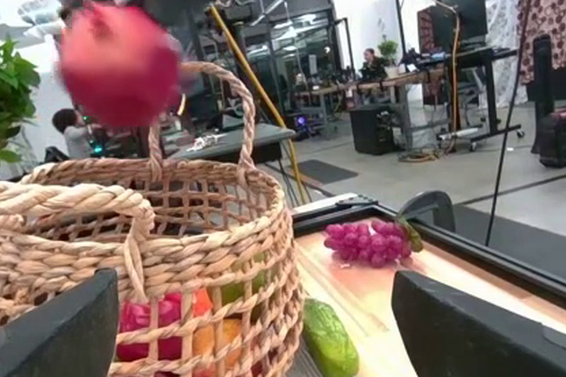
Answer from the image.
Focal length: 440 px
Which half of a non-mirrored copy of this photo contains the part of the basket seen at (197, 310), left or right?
Left
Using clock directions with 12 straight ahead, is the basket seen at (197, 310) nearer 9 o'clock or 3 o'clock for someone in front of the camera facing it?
3 o'clock
